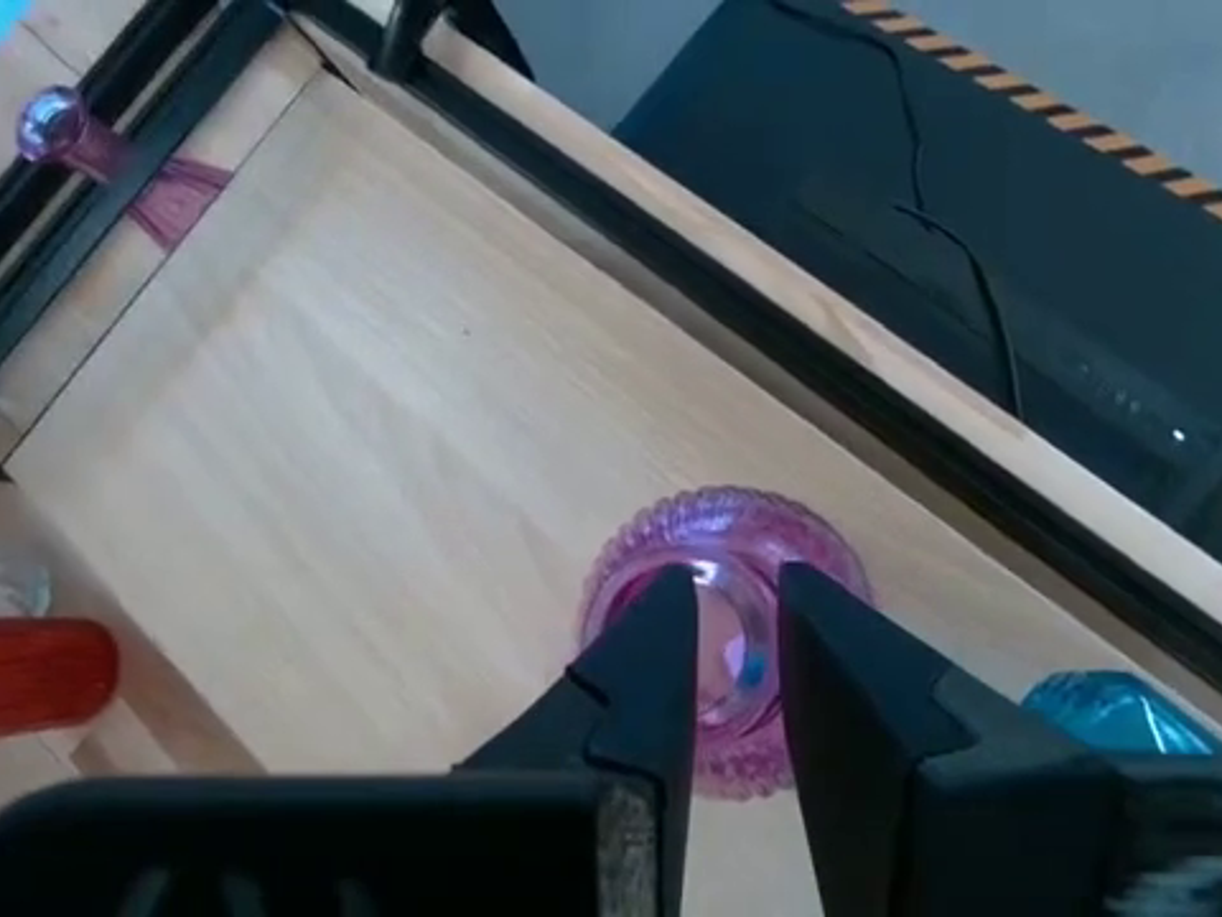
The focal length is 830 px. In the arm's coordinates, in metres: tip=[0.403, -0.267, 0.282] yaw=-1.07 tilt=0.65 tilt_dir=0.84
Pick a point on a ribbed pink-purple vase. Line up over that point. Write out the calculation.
Ribbed pink-purple vase: pixel (67, 138)
Going straight down, the gripper lands at: (812, 635)
Offset right in the image ≈ -0.300 m
Offset up in the image ≈ 0.206 m
Image right, in the arm's axes = (cos(yaw), sin(yaw)) = (cos(-1.07), sin(-1.07)) = (0.480, -0.877)
Image up, in the arm's axes = (-sin(yaw), cos(yaw)) = (0.877, 0.480)
Move = offset right × image right + offset up × image up = -0.300 × (0.480, -0.877) + 0.206 × (0.877, 0.480) = (0.037, 0.362) m
Goal = tip + move = (0.403, -0.267) + (0.037, 0.362) = (0.440, 0.095) m
Distance to move = √(0.037² + 0.362²) = 0.364 m
Lined up before the move (within 0.02 m)? 0.364 ≥ 0.02, so no
